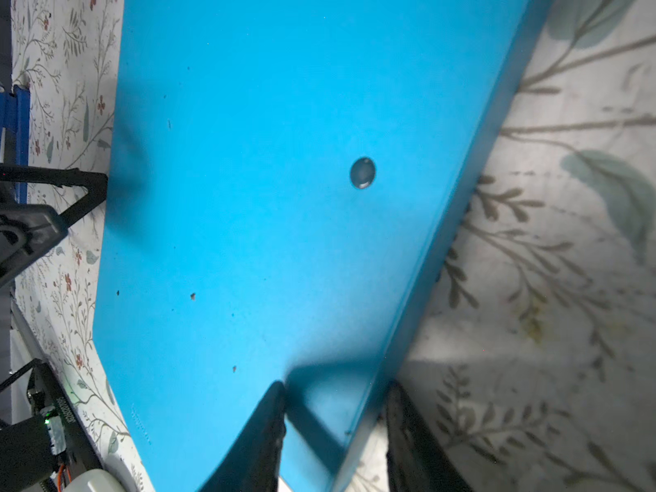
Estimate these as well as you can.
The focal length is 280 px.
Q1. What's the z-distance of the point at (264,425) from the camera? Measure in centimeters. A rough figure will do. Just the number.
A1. 7

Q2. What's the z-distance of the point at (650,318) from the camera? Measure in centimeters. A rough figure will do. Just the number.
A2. 6

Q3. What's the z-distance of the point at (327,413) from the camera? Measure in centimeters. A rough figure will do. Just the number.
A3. 9

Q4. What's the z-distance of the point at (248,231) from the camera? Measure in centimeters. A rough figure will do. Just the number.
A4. 11

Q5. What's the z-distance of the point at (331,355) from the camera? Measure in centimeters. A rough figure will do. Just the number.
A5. 8

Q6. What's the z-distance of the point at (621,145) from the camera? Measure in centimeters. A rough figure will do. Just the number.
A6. 6

